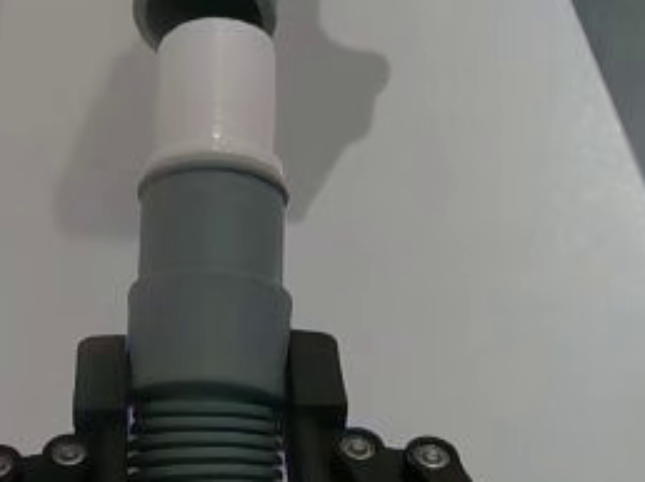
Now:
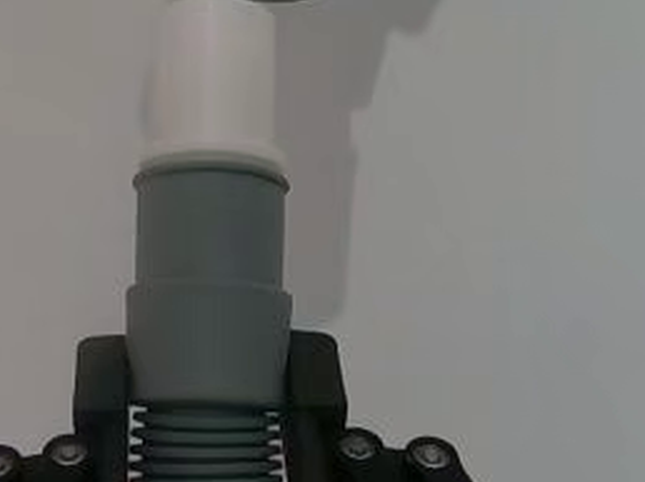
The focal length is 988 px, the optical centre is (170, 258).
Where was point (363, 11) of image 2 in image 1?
hidden
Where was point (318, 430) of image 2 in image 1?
on the gripper
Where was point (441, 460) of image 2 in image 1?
on the gripper
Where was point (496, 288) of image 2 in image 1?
hidden
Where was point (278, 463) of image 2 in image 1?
on the gripper
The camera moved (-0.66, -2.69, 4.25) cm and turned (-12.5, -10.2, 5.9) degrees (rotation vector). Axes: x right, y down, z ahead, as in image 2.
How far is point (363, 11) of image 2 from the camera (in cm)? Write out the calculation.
In image 1: hidden, so can't triangulate
Estimated depth ~ 25.6 cm
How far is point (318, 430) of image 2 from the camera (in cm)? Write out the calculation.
In image 1: it moves with the camera, so can't triangulate
Estimated depth ~ 14.5 cm
